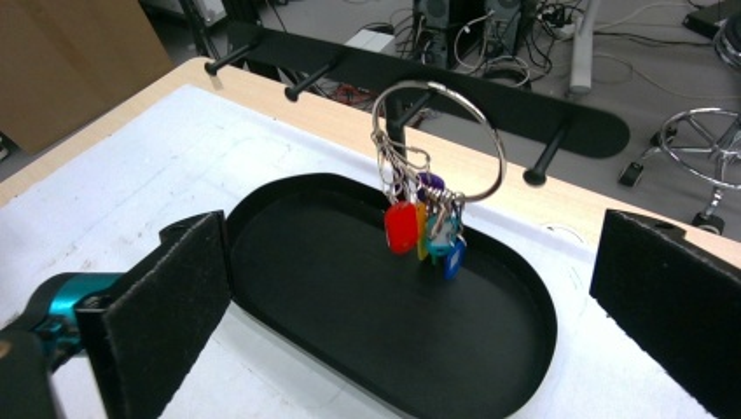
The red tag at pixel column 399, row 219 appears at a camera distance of 249 mm.
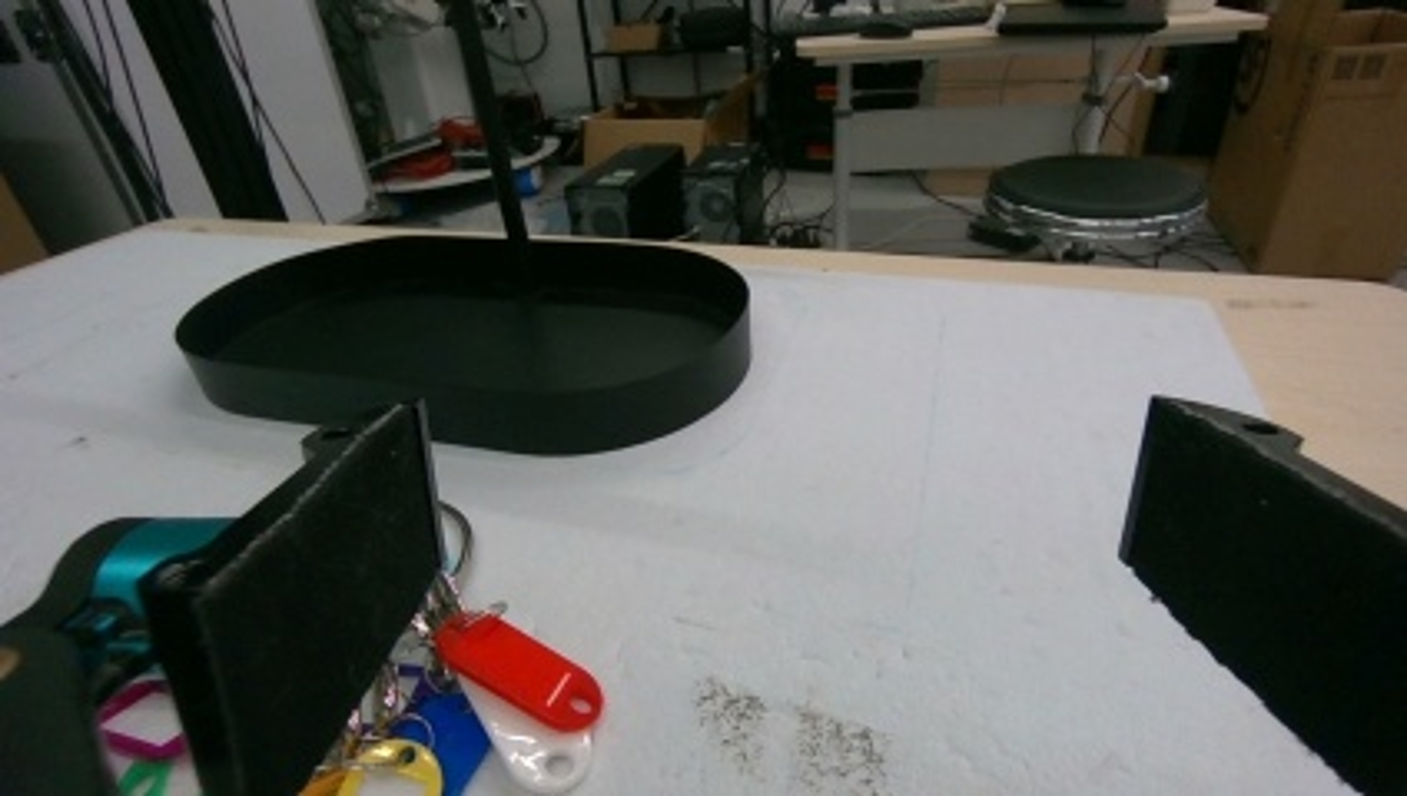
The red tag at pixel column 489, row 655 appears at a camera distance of 189 mm.
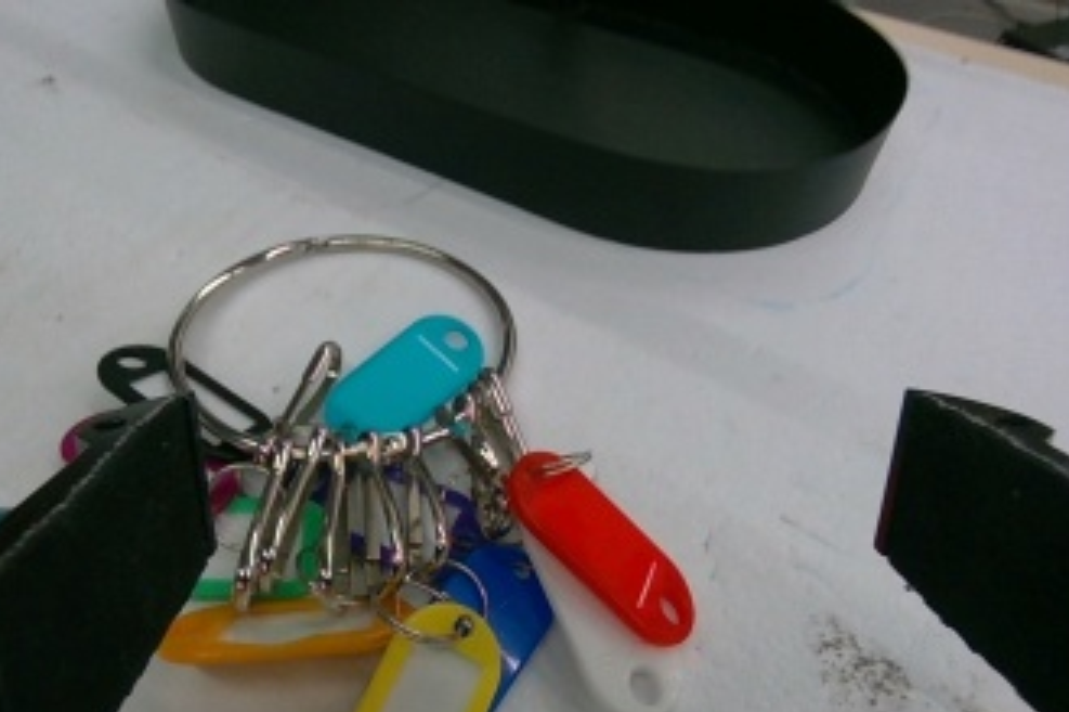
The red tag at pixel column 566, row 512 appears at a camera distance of 139 mm.
